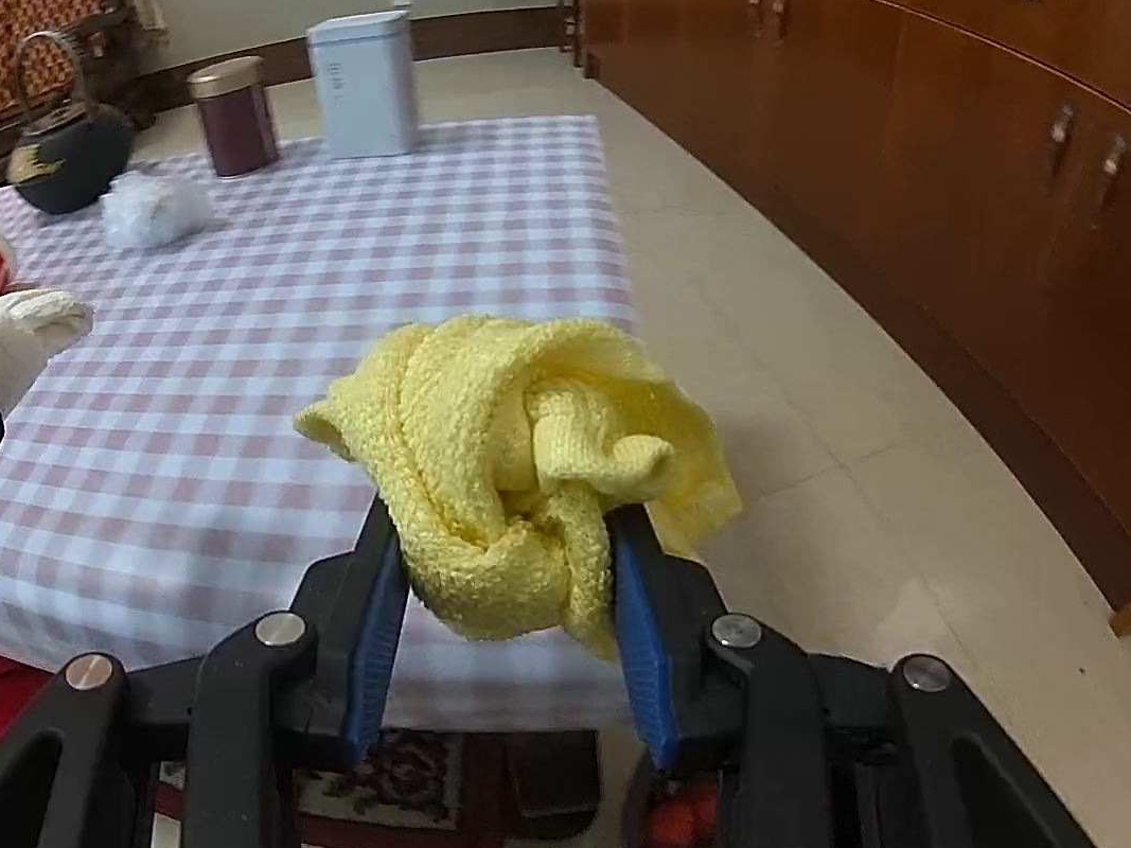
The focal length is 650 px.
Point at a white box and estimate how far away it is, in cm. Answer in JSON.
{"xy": [364, 54], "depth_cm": 50.5}
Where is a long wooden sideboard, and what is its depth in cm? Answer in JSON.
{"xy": [887, 73], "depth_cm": 85.7}
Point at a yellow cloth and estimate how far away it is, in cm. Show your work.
Location: (498, 437)
Endpoints: (410, 578), (641, 351)
Size in pixels = sqrt((641 - 410)^2 + (578 - 351)^2) = 324 px
True size: about 5.8 cm
Distance from the camera = focal length * true size / size in pixels = 650 * 5.8 / 324 = 11.6 cm
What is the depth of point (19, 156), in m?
0.505
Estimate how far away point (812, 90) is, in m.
1.068
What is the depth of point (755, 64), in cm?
123.5
